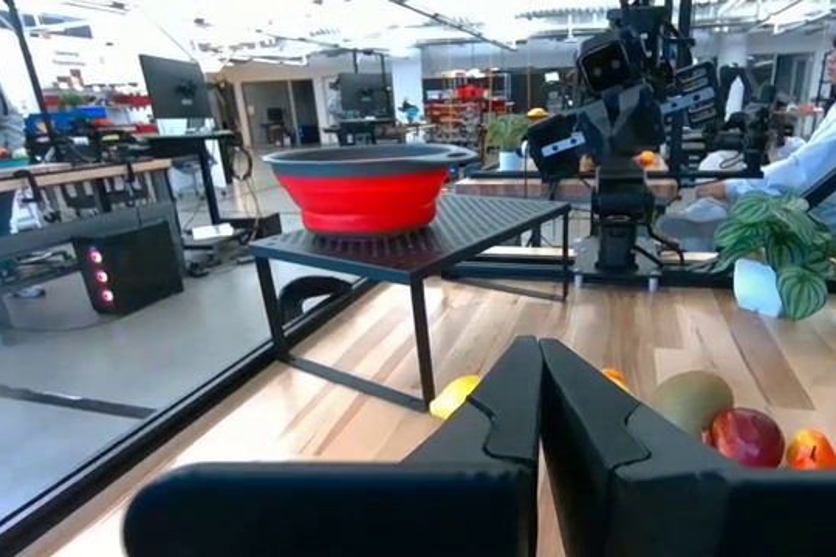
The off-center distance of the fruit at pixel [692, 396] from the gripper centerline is 14.4 centimeters to the right.
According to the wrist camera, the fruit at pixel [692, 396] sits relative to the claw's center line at 16.1 centimeters down.
